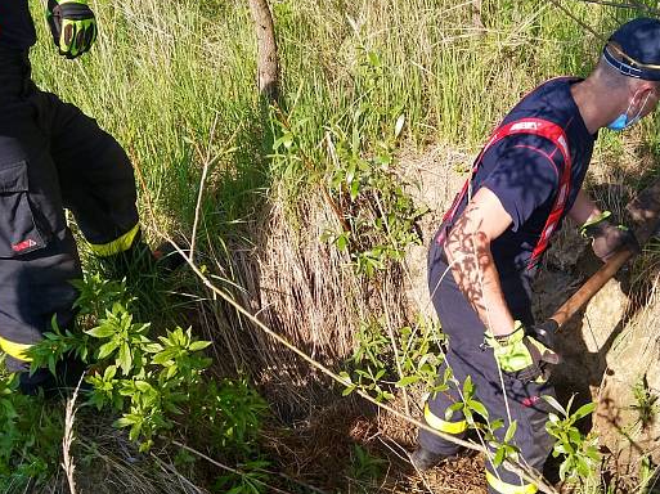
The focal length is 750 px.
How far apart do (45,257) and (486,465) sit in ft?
5.96

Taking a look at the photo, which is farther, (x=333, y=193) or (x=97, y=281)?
(x=333, y=193)

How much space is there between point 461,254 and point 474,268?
0.20 feet

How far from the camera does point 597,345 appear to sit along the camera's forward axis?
10.8 ft

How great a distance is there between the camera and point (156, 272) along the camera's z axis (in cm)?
322

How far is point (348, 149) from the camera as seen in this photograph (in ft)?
10.6

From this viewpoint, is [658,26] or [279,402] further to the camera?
[279,402]

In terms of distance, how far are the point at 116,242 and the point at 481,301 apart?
157cm

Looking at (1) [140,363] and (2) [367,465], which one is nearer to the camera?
(1) [140,363]

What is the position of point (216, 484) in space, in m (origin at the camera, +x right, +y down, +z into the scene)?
(-0.41, 0.87, 2.74)

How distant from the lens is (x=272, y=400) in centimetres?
339

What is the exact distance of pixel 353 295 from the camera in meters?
3.34

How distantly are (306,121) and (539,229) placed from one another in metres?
1.20

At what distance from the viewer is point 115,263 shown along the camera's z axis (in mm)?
3166

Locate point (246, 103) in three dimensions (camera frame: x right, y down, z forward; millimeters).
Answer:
(-392, -680, 3655)

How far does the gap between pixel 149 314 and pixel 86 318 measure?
0.83 feet

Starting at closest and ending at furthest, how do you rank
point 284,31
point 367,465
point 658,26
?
point 658,26 → point 367,465 → point 284,31

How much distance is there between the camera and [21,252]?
2609 millimetres

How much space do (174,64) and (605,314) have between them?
2.42m

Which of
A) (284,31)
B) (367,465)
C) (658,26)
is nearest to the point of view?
(658,26)

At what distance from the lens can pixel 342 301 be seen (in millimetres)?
3347

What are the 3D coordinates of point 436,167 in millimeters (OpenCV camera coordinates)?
(497, -367, 3462)

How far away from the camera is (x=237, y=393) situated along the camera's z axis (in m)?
2.77
